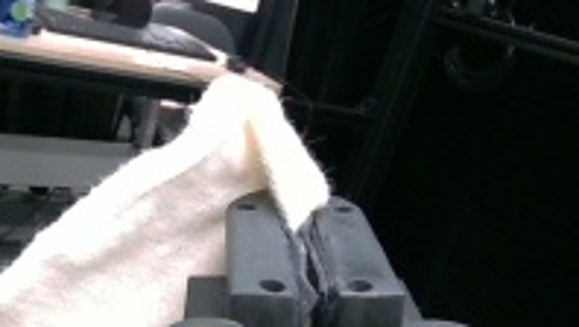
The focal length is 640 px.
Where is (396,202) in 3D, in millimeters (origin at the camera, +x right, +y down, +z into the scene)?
(274, 106, 1671)

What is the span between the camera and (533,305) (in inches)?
53.41

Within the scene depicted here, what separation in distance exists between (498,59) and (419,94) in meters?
0.231

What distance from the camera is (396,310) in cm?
8.1

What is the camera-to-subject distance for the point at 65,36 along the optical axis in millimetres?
1428

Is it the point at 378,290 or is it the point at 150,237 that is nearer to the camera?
the point at 378,290

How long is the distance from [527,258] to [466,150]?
0.292 meters

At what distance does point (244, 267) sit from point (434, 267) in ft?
5.051

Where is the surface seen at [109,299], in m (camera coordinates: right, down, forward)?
(-0.034, 0.025, 0.115)

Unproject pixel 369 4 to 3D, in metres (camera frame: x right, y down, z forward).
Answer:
(0.183, -0.367, 1.548)

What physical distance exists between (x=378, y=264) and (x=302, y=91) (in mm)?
1489

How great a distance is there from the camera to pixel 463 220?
1514 mm

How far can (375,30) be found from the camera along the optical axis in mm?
1583

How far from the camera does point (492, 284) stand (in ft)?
4.708

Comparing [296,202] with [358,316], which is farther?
[296,202]

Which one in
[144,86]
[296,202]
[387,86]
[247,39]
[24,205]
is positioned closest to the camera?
[296,202]

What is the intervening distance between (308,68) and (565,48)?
55.1 centimetres

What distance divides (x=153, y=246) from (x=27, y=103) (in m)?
2.218

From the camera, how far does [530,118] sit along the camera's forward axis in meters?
1.407

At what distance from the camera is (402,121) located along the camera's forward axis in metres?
1.632

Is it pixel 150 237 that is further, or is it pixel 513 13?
pixel 513 13

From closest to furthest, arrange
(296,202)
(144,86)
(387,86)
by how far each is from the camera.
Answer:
(296,202), (144,86), (387,86)

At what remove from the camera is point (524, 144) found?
4.634 ft
